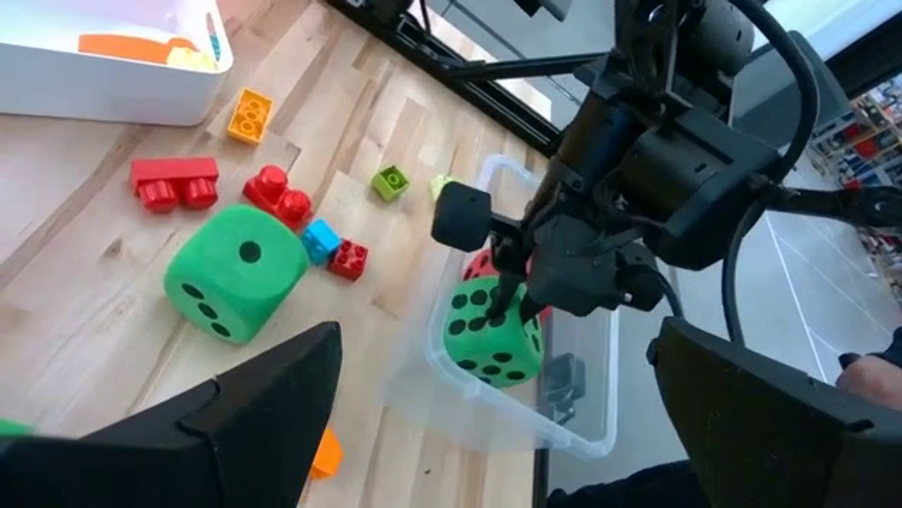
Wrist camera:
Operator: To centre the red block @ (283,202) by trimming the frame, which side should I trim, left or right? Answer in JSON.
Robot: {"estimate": "right"}
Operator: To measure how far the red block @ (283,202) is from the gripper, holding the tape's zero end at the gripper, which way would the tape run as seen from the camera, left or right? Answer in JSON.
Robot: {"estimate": "left"}
